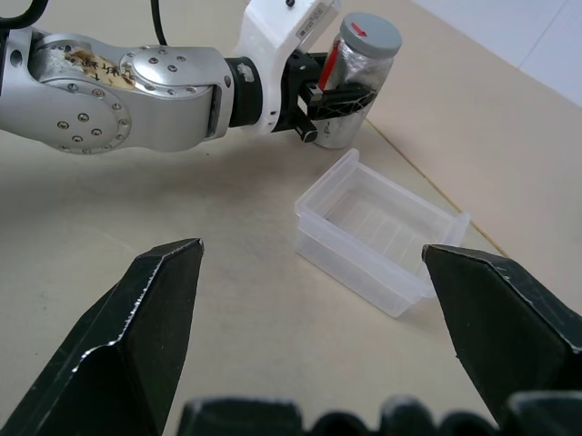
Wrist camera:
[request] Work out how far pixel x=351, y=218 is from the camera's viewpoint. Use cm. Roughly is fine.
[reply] 30
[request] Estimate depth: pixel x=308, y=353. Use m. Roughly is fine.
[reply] 0.22
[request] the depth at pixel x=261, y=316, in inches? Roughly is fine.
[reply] 9
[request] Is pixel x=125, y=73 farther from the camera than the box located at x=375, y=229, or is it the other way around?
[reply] box located at x=375, y=229
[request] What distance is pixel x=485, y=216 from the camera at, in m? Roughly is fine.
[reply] 0.33
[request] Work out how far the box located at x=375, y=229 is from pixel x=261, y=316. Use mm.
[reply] 121
